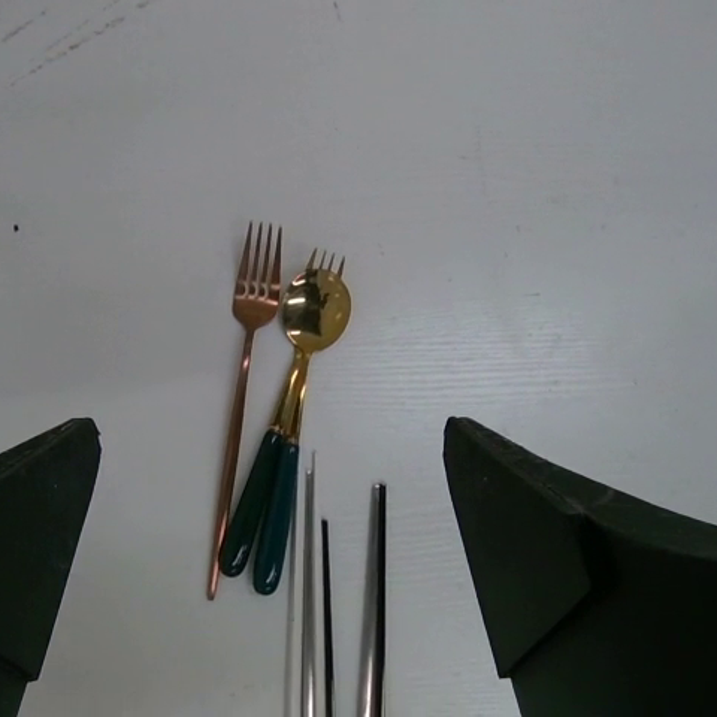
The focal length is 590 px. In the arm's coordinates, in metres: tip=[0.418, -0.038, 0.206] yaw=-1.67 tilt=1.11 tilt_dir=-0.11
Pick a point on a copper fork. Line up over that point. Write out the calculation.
Copper fork: at (242, 375)
Spot straight below the gripper: (271, 466)
Error right in the image ≈ -0.017 m
Error up in the image ≈ 0.053 m
Image right, in the arm's axes = (cos(yaw), sin(yaw)) = (cos(-1.67), sin(-1.67)) = (-0.099, -0.995)
Image up, in the arm's axes = (-sin(yaw), cos(yaw)) = (0.995, -0.099)
Move = error right × image right + error up × image up = -0.017 × (-0.099, -0.995) + 0.053 × (0.995, -0.099) = (0.054, 0.012) m
New position = tip + move = (0.418, -0.038) + (0.054, 0.012) = (0.472, -0.026) m
Length of the move = √(0.054² + 0.012²) = 0.055 m
Lined up to begin with (within 0.02 m)? 0.055 ≥ 0.02, so no
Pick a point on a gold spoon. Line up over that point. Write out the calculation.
Gold spoon: at (314, 312)
Spot straight below the gripper: (271, 466)
Error right in the image ≈ 0.025 m
Error up in the image ≈ 0.087 m
Image right, in the arm's axes = (cos(yaw), sin(yaw)) = (cos(-1.67), sin(-1.67)) = (-0.099, -0.995)
Image up, in the arm's axes = (-sin(yaw), cos(yaw)) = (0.995, -0.099)
Move = error right × image right + error up × image up = 0.025 × (-0.099, -0.995) + 0.087 × (0.995, -0.099) = (0.084, -0.033) m
New position = tip + move = (0.418, -0.038) + (0.084, -0.033) = (0.502, -0.071) m
Length of the move = √(0.084² + (-0.033)²) = 0.090 m
Lined up to begin with (within 0.02 m)? 0.090 ≥ 0.02, so no
